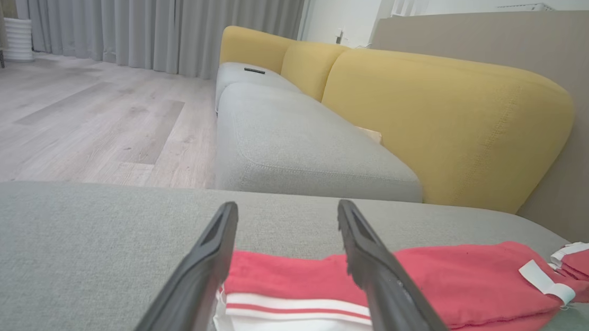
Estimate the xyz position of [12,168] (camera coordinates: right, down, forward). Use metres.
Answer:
(-1.050, 0.007, 0.884)

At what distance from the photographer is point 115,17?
9.716 ft

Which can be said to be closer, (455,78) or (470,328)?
(470,328)

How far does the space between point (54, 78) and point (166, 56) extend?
1.43 metres

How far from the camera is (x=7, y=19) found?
206.9cm

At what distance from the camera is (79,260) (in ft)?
0.70

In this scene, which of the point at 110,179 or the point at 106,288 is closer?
the point at 106,288

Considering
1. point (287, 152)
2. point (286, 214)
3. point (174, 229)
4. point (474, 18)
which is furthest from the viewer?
point (474, 18)

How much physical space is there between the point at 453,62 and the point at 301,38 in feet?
9.38

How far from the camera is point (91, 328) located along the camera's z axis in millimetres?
164

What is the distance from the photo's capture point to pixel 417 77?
931 mm

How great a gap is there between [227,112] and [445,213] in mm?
829

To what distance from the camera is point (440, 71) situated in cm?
85.9

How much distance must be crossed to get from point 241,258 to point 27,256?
0.19m

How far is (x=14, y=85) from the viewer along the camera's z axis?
167.4 centimetres

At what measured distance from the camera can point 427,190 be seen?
79.9cm

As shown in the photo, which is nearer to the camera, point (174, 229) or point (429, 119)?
point (174, 229)

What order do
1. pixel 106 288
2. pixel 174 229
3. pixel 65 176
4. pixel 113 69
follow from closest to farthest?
1. pixel 106 288
2. pixel 174 229
3. pixel 65 176
4. pixel 113 69

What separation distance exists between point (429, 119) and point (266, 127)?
1.683 ft

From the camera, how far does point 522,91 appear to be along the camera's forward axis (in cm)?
64.0

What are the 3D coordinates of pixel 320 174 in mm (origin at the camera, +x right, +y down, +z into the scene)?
(64, 23, 643)

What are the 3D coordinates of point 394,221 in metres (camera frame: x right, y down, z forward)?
(0.157, 0.088, 0.405)
